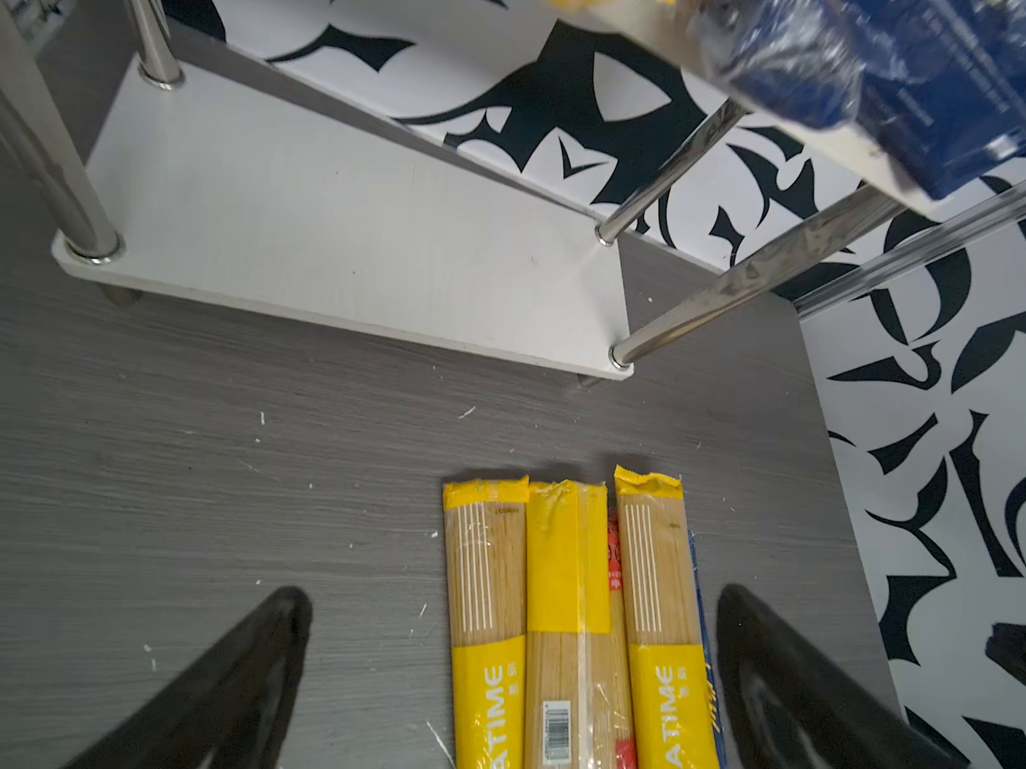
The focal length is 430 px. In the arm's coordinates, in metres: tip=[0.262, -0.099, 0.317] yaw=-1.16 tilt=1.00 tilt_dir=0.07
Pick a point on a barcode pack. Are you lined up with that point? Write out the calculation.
Barcode pack: at (582, 674)
Going straight down, the gripper lands at: (329, 598)
Gap right in the image ≈ 0.199 m
Gap up in the image ≈ -0.054 m
Image right, in the arm's axes = (cos(yaw), sin(yaw)) = (cos(-1.16), sin(-1.16)) = (0.399, -0.917)
Image up, in the arm's axes = (-sin(yaw), cos(yaw)) = (0.917, 0.399)
Move = gap right · image right + gap up · image up = 0.199 · (0.399, -0.917) + (-0.054) · (0.917, 0.399) = (0.030, -0.204) m
Target = tip + move = (0.262, -0.099) + (0.030, -0.204) = (0.292, -0.303) m
Length of the move = √(0.030² + (-0.204)²) = 0.206 m
Lined up (within 0.02 m)? 0.206 ≥ 0.02, so no
